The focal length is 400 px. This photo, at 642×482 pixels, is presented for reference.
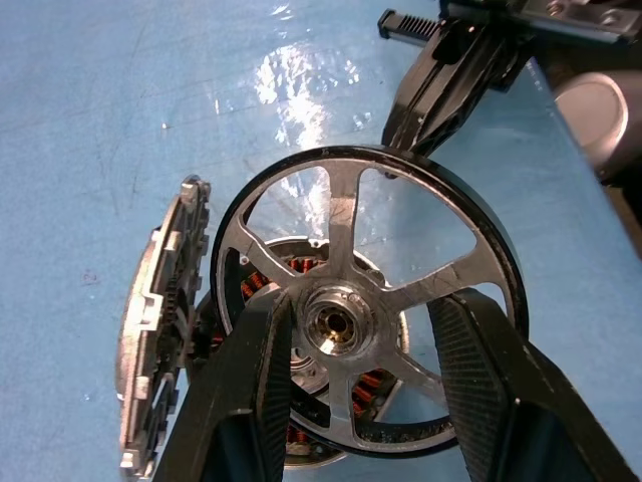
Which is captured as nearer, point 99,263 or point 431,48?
point 431,48

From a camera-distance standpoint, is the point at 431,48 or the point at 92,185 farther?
the point at 92,185

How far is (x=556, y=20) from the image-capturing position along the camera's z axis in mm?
141

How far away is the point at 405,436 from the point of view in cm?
10.7

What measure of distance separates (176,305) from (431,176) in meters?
0.073

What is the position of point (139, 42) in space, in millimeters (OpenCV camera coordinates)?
(-125, -139, 267)

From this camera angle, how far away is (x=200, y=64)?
257mm

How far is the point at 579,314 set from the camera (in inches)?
7.08

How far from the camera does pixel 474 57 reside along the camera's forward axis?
163 mm

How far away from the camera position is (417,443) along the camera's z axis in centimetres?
10.5

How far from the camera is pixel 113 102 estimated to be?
253 mm

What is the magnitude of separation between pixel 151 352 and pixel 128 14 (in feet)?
0.922

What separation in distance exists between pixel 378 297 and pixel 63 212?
0.216 meters

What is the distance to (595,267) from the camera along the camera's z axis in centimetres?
18.5

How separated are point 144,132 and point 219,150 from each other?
5.2 cm

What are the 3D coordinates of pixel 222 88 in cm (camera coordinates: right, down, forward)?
(-6.2, -9.8, 24.7)

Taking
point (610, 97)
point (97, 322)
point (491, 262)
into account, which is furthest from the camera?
point (610, 97)
